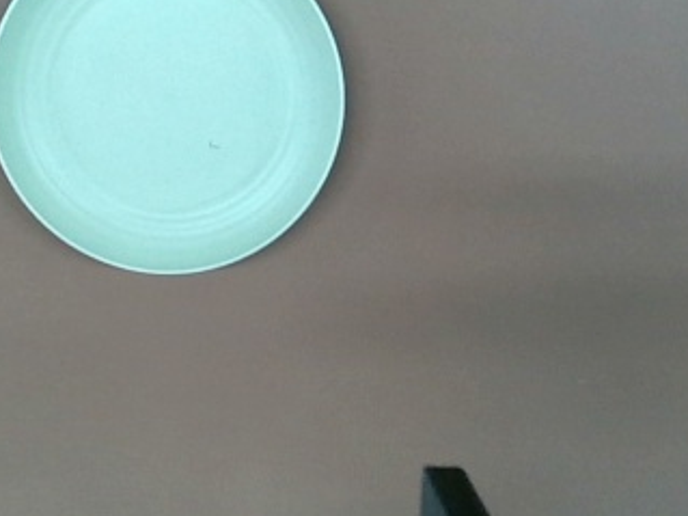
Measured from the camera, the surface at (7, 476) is 60.5 centimeters away.
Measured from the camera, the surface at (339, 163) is 56.0 centimeters away.
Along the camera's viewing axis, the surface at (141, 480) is 61.8 centimeters out.
